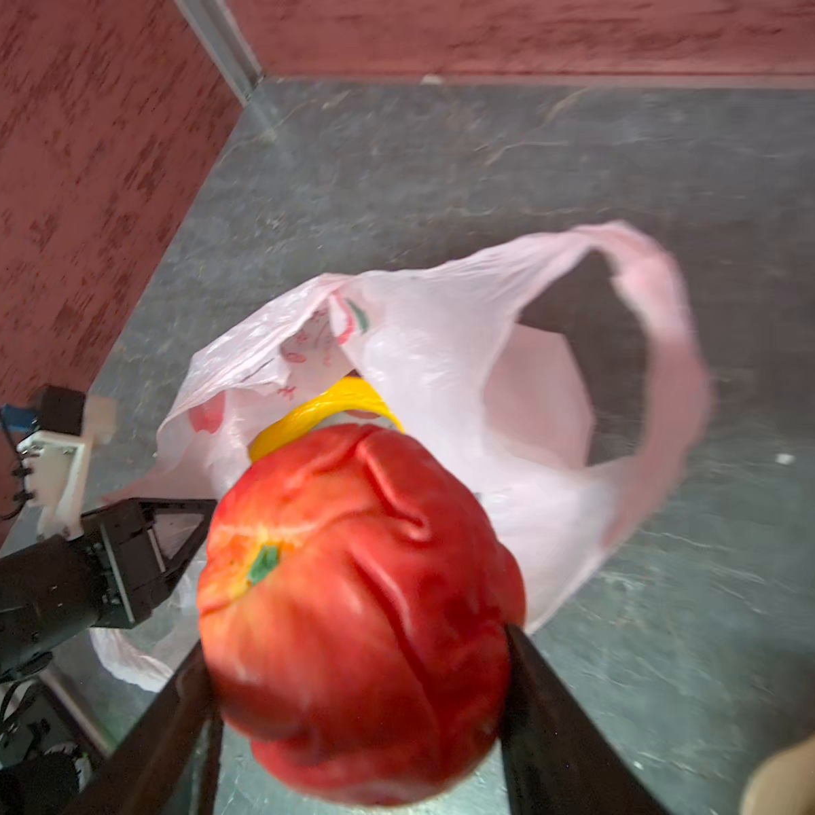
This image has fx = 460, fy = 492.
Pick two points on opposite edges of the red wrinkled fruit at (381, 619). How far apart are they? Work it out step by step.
Actual size ≈ 5.8 cm
Edge pixels: (199, 579), (506, 647)
Size in the image = sqrt((506 - 199)^2 + (647 - 579)^2) = 314 px
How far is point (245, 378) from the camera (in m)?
0.33
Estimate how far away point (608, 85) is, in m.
0.43
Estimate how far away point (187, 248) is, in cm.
59.6
